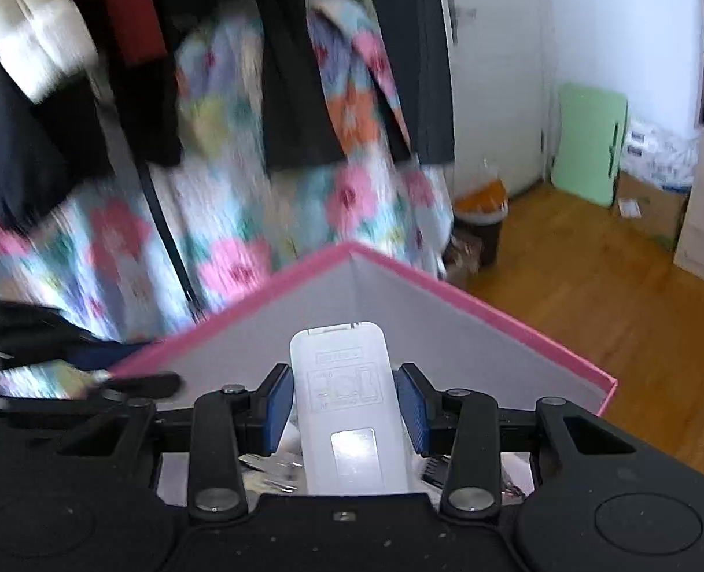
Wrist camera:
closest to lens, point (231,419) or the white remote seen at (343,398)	point (231,419)
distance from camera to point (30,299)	27 in
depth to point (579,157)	78 in
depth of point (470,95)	63 in
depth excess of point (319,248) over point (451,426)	37 in
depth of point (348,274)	13 in
